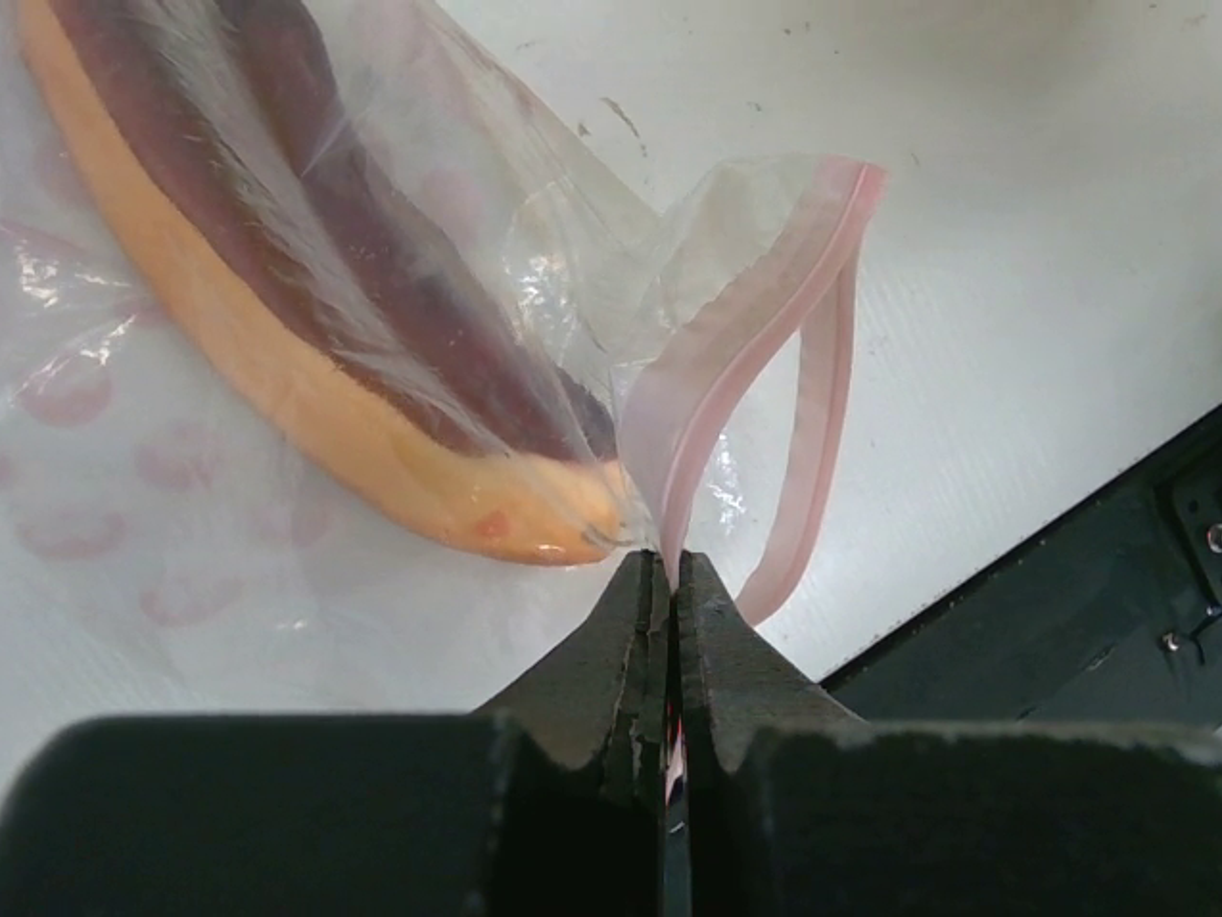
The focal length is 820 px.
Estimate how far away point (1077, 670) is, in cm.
35.8
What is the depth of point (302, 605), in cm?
27.6
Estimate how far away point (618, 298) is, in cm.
29.7
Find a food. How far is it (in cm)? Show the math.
Location: (315, 282)
Edge pixels: (208, 354), (409, 203)
Apparent span = sqrt((409 - 208)**2 + (354 - 203)**2) = 251 px
True span ~ 8.3 cm
Distance from the camera = focal length * true span / apparent span = 820 * 8.3 / 251 = 27.1 cm
